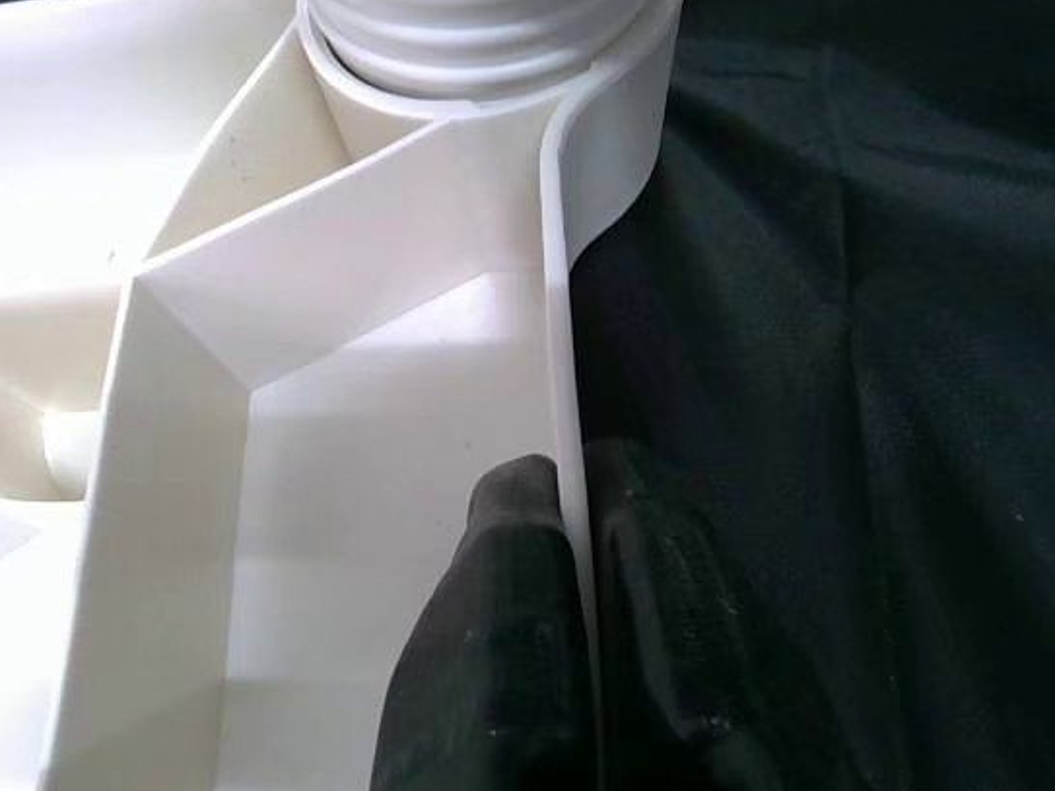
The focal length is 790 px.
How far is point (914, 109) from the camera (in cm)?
12.9
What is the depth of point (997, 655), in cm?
9.3
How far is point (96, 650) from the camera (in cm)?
9.8
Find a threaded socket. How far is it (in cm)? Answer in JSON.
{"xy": [478, 20], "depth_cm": 9.6}
